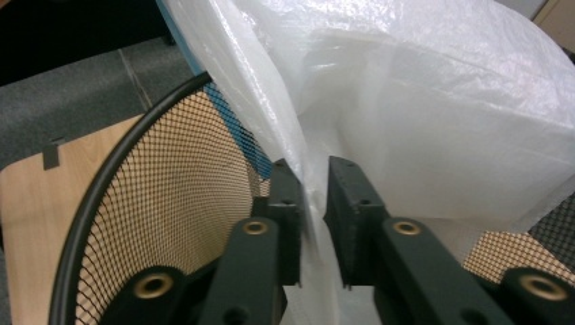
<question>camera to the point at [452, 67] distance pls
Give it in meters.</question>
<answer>0.127 m.</answer>
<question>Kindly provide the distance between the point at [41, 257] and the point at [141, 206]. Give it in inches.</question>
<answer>5.0 in.</answer>
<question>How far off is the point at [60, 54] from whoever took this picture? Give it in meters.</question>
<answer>1.175 m.</answer>
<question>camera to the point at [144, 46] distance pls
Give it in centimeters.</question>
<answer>152.7 cm.</answer>
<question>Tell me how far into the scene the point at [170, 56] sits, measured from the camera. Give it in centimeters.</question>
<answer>149.2 cm.</answer>
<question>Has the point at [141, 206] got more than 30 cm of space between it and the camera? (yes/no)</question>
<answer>Yes.</answer>
